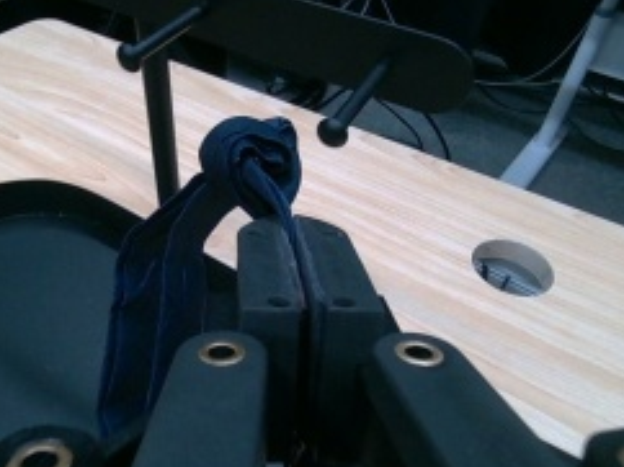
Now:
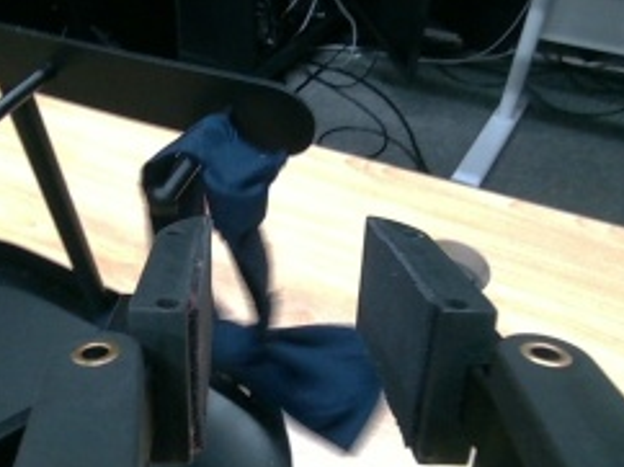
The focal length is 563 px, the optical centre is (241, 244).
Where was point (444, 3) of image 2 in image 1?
[493, 25]
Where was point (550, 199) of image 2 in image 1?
hidden
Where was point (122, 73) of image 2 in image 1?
[281, 17]
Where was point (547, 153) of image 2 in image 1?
[581, 185]
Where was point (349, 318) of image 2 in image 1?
[413, 302]
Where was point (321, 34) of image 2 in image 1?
hidden
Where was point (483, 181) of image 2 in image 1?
hidden
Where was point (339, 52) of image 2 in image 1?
hidden
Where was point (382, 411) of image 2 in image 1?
hidden
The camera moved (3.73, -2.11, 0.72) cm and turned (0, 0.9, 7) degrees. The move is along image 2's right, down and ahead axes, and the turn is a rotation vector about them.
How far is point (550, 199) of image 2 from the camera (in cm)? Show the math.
Same point in image 1: hidden, so can't triangulate
Depth ≈ 132.8 cm
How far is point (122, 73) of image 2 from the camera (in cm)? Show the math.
Same point in image 1: (281, 17)
Lens distortion: small
Corrected for the turn = (281, 17) rotated by (0, -0.9, -7) degrees = (244, 14)
Parallax in x = 244 - 122 = 122 px
Pixels from centre = 244 - 241 = 3 px
Depth = (focal length * move right - pixels from centre * move ahead) / parallax = (563 * 3.73 - 3 * 0.72) / 122 = (2099.99 - 2.16) / 122 = 2097.83 / 122 = 17.2 cm
